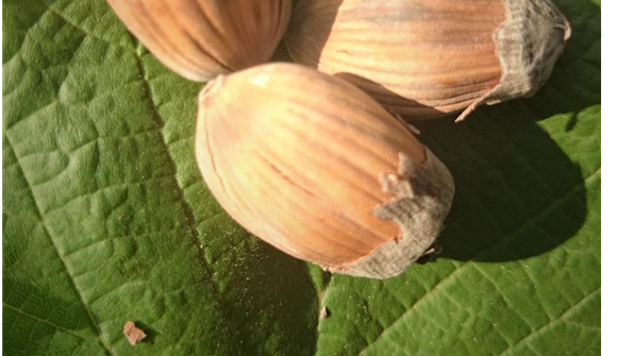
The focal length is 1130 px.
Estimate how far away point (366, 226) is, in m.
0.10
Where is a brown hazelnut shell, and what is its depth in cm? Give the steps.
Position in the image: (319, 170)
Opposite edges: (198, 100), (436, 236)
Apparent span = √((436 − 198)² + (236 − 100)²) = 274 px
Physical span ≈ 2.3 cm
Depth = focal length × physical span / apparent span = 1130 × 2.3 / 274 = 9.5 cm
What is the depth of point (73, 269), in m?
0.11
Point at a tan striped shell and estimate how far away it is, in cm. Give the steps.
Position in the image: (430, 33)
Opposite edges: (292, 22), (564, 41)
Apparent span = √((564 − 292)² + (41 − 22)²) = 273 px
Physical span ≈ 2.4 cm
Depth = focal length × physical span / apparent span = 1130 × 2.4 / 273 = 9.9 cm
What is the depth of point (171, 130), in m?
0.11
